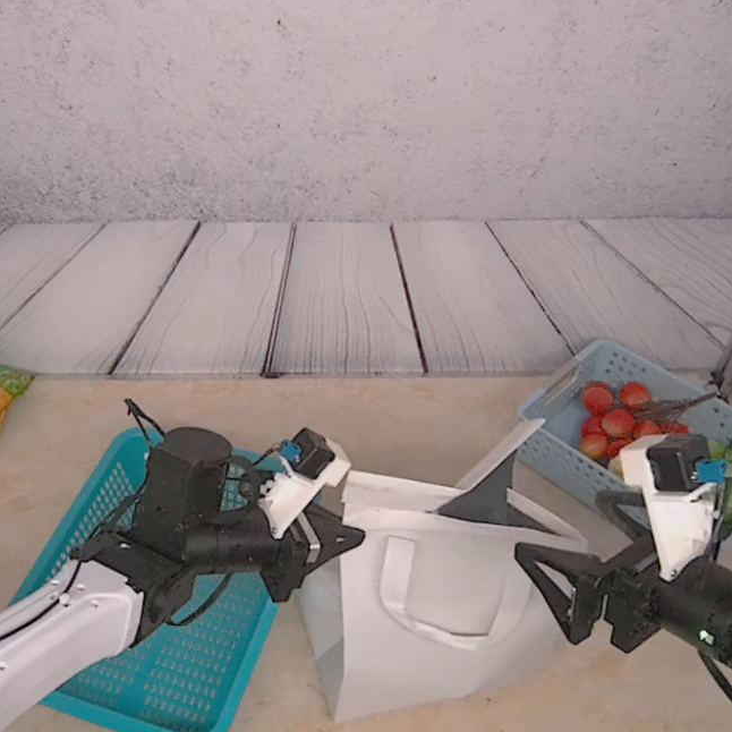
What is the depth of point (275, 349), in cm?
124.0
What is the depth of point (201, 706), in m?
0.922
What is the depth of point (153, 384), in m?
1.253
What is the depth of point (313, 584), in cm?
92.3
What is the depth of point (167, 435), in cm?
69.3
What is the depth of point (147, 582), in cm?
62.9
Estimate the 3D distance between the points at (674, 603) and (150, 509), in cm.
38.6
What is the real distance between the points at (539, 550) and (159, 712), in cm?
48.9
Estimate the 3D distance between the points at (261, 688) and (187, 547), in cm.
31.3
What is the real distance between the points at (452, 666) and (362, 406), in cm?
47.2
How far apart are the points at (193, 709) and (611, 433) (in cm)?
63.8
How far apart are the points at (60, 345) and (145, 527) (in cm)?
62.6
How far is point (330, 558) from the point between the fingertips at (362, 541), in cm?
3.8
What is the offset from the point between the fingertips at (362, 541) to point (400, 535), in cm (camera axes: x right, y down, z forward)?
3.8, -0.4, 0.9
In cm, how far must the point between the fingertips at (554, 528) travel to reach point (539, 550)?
5.7
